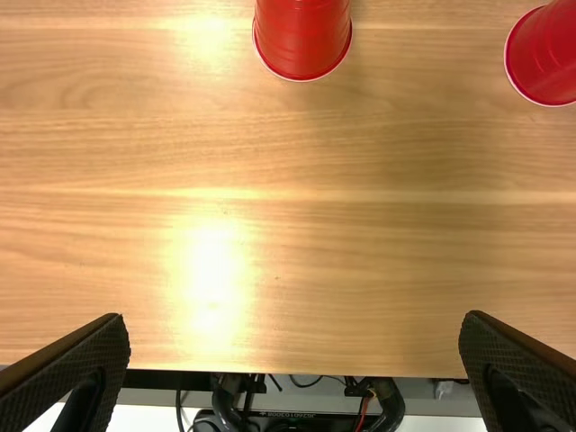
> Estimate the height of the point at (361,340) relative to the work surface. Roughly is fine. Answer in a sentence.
The point at (361,340) is 0 centimetres above the work surface.
